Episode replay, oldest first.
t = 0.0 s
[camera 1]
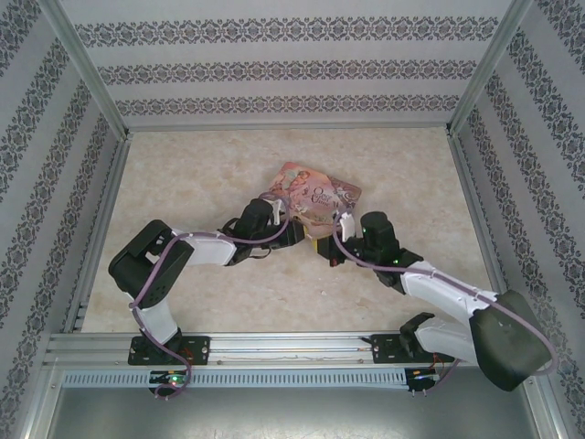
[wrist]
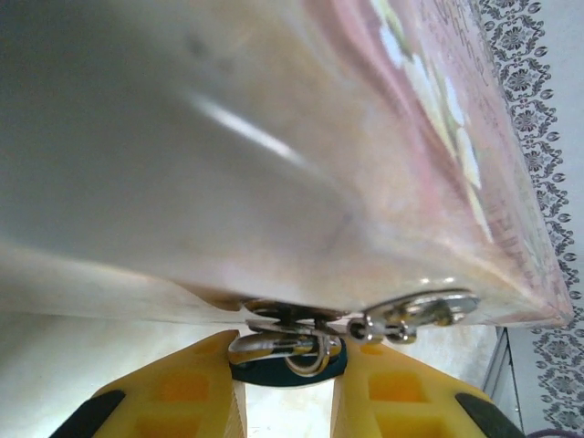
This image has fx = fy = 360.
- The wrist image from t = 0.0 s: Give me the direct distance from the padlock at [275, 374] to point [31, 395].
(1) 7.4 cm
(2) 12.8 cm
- 1
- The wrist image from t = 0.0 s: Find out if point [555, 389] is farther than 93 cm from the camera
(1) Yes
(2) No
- 2
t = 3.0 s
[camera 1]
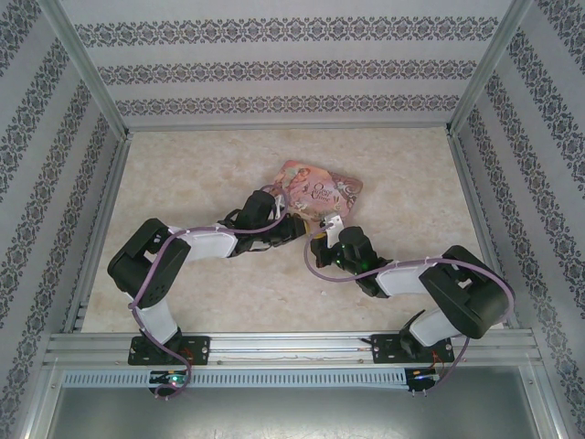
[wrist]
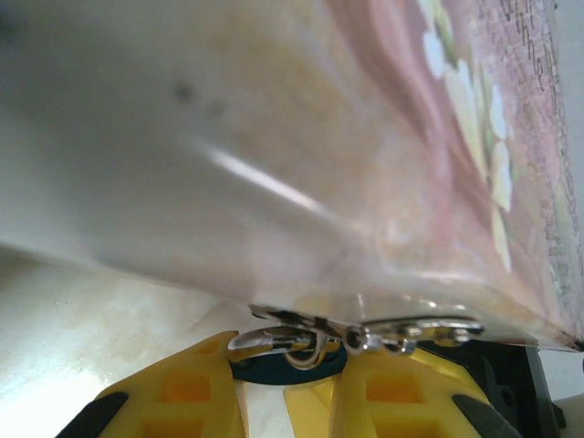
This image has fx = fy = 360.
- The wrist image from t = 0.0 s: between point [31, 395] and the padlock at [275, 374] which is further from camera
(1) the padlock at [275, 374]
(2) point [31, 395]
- 2
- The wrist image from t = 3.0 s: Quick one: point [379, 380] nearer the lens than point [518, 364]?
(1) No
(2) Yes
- 2
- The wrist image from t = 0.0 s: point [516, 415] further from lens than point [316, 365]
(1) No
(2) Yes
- 2
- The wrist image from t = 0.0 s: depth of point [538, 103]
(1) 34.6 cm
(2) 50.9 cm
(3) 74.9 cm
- 2
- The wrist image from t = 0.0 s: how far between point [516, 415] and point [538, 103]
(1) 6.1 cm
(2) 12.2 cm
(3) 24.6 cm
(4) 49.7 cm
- 4
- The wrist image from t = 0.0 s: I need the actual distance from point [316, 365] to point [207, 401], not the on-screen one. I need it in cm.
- 2.1 cm
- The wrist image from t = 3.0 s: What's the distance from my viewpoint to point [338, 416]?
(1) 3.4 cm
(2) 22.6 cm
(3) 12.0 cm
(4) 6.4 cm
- 4
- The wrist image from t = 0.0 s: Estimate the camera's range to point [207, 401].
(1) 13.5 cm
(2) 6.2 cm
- 2
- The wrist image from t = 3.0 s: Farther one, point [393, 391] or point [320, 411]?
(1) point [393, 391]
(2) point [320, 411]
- 2
